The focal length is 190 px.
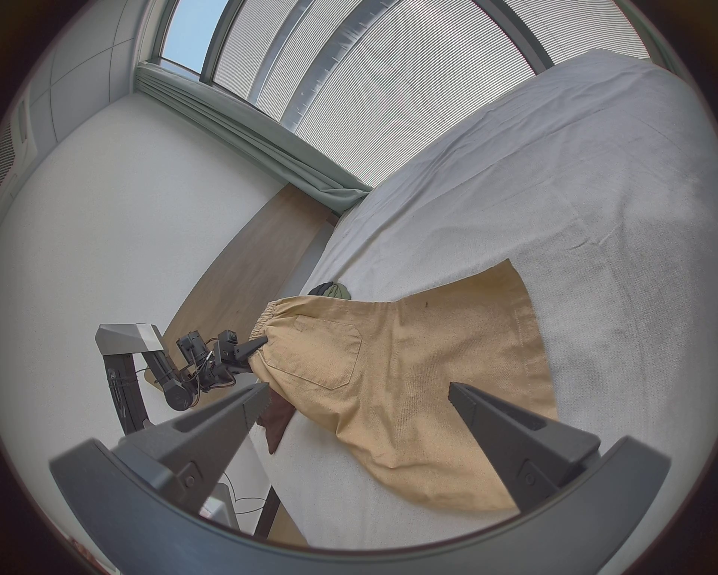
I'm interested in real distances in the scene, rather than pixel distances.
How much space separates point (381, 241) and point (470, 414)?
0.537 meters

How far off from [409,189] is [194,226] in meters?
1.116

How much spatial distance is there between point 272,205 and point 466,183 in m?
1.154

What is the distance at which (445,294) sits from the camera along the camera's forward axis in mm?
255

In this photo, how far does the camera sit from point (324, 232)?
132.0 centimetres

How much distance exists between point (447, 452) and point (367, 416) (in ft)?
0.415

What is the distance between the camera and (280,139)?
38.87 inches

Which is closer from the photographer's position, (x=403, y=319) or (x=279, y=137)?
(x=403, y=319)

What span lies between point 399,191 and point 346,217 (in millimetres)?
531

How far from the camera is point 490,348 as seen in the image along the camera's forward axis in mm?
181

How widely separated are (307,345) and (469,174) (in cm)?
52.4

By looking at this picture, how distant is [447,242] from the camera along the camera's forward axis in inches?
13.01

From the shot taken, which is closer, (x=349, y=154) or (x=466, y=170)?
(x=466, y=170)

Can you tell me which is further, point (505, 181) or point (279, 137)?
point (279, 137)

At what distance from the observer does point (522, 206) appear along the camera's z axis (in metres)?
0.226

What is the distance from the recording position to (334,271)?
29.88 inches

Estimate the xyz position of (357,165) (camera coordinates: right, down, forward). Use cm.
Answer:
(-0.5, -79.5, 113.1)

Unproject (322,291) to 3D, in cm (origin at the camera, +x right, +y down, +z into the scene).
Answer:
(-11.5, 0.9, 61.1)

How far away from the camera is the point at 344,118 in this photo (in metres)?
0.903

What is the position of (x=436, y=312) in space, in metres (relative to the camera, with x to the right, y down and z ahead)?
(0.111, 0.035, 0.265)

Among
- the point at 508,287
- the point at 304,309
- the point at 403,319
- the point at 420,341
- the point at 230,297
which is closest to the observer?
the point at 508,287

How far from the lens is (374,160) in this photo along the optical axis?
1084 millimetres

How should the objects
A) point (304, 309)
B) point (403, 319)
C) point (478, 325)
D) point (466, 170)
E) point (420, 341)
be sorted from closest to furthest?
point (478, 325) < point (420, 341) < point (403, 319) < point (304, 309) < point (466, 170)
